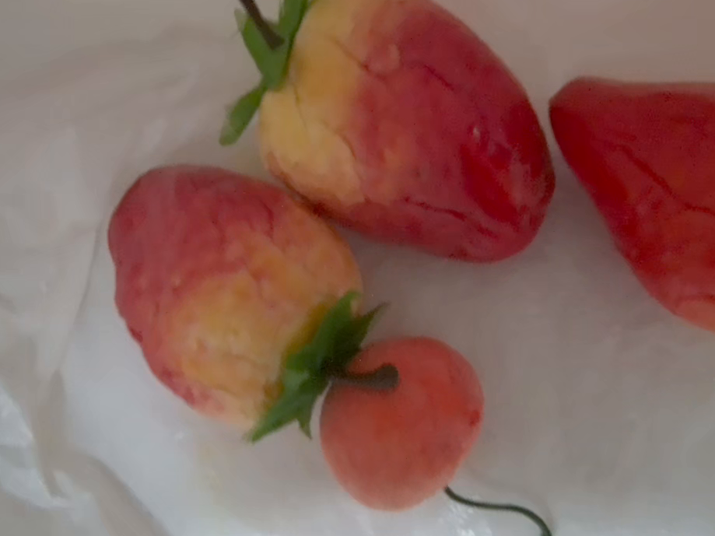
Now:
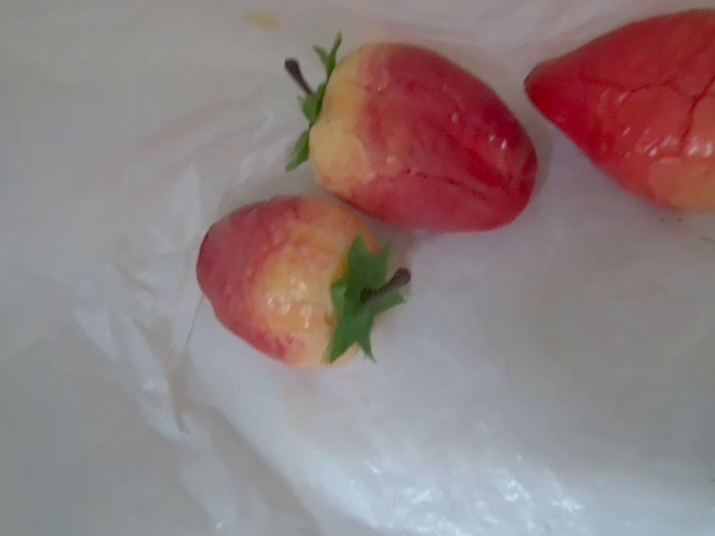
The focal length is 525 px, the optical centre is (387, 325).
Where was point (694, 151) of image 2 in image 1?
moved
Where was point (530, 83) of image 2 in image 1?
moved
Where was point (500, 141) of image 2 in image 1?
moved
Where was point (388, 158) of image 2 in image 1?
moved
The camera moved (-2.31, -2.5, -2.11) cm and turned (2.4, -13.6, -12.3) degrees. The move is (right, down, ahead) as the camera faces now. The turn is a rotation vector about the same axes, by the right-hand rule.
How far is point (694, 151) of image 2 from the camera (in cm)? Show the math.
Same point in image 1: it moved, so can't triangulate
Estimated depth ≈ 12.9 cm
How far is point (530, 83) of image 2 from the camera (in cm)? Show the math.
Same point in image 1: it moved, so can't triangulate
Estimated depth ≈ 16.0 cm
